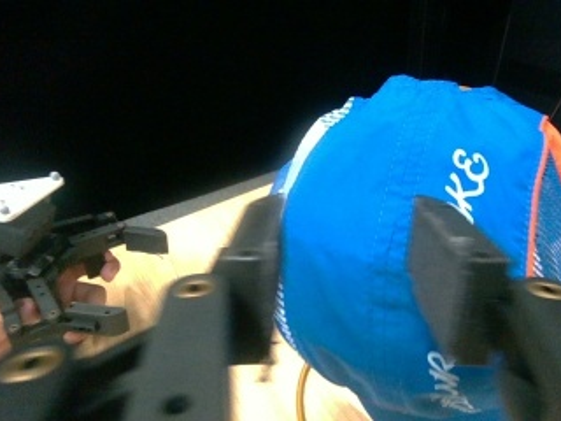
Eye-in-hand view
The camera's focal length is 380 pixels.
### how much further back is point <146, 302> compared to point <467, 199>
In centimetres, please. Round it.
31

### Does the camera see point <34, 172> at a greater distance than point <326, 90>?
Nope

### What's the distance to point <149, 134> from the camera position (centimetres)? Round it.
122

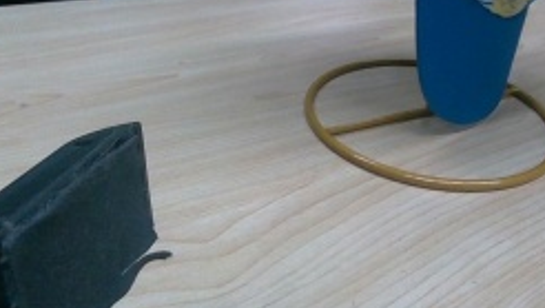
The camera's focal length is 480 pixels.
### how much further back is point <384, 140> compared to point <258, 220>
In centimetres, please. Round it.
5

### Does the camera see point <519, 7> at a greater distance than point <45, 96>?
Nope

### What's the distance to point <238, 56> from the camera position (centimetres)? Round it.
37

